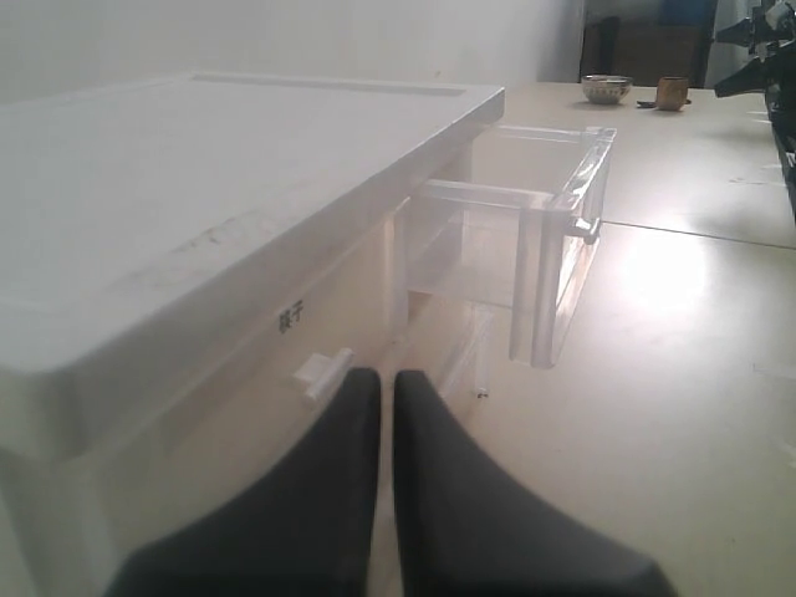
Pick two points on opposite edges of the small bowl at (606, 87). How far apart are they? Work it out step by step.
Physical size ~ 13.1 cm
Edge pixels: (582, 90), (629, 90)
Apparent size = 629 - 582 = 47 px
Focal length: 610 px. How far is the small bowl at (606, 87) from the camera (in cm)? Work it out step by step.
Depth = focal length * physical size / apparent size = 610 * 13.1 / 47 = 170.0 cm
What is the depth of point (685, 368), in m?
0.53
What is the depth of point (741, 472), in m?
0.42
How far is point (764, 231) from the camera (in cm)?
82.0
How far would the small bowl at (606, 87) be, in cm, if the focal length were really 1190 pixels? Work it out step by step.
Depth = focal length * physical size / apparent size = 1190 * 13.1 / 47 = 331.7 cm
